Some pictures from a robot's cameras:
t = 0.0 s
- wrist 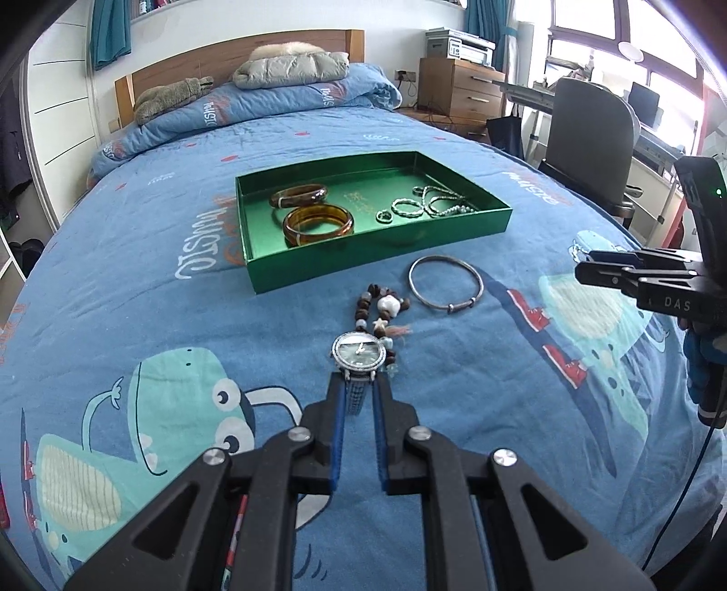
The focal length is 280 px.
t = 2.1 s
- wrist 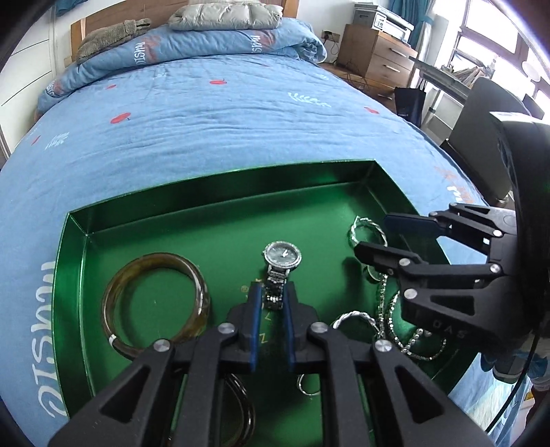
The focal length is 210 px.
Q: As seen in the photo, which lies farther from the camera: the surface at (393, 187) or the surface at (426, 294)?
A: The surface at (393, 187).
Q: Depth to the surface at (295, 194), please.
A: Approx. 19.0 cm.
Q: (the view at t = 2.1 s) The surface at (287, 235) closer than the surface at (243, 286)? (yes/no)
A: No.
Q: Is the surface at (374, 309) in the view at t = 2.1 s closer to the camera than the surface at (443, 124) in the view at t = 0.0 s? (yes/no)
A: Yes.
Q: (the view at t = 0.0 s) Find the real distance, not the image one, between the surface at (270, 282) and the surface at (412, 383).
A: Approx. 13.8 cm.
